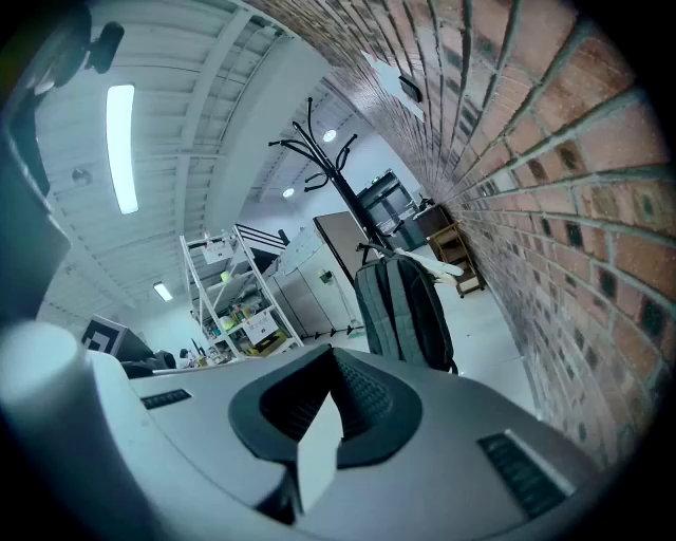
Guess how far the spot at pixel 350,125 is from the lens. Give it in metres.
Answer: It's about 4.528 metres away.
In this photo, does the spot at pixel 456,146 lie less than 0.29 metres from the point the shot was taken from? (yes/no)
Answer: No.
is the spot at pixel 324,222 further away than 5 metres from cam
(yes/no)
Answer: No.
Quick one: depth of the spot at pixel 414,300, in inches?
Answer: Estimated at 17.2 inches.
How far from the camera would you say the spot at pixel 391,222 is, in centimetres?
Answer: Somewhere near 536.2 centimetres.
